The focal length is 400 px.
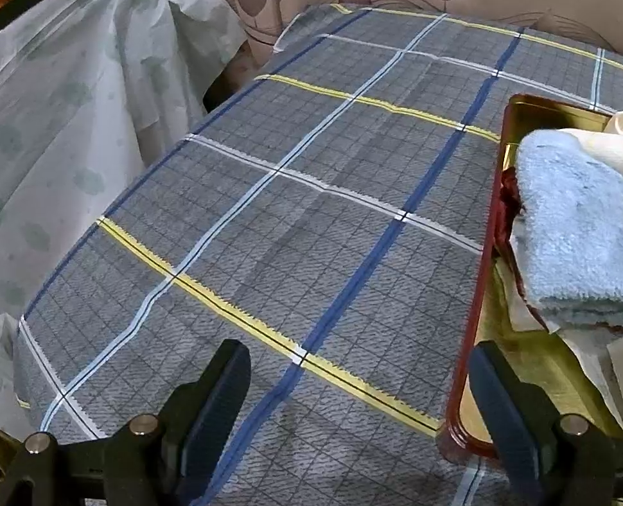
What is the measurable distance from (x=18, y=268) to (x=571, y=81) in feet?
2.838

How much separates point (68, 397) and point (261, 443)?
13.0 cm

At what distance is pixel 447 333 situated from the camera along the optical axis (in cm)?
19.3

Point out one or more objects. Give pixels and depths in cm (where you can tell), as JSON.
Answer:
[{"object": "tray", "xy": [462, 399]}, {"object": "rolled light blue towel", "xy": [577, 232], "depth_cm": 14.3}]

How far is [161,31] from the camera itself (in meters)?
0.612

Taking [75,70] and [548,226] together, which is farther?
[75,70]

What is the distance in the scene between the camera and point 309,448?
169 millimetres

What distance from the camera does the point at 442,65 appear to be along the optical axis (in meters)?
0.346

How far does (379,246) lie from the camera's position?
9.14 inches

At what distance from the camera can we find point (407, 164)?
271mm

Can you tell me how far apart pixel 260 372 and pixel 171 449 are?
0.427 ft

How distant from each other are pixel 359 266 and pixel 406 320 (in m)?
0.043

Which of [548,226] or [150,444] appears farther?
[548,226]

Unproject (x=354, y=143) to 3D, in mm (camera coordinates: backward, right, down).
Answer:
(-294, 32, -84)

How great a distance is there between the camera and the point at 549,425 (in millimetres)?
68

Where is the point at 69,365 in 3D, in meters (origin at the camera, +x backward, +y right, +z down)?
(-0.214, -0.159, 0.073)

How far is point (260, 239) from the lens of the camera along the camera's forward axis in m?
0.250

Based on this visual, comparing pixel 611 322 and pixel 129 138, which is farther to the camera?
pixel 129 138
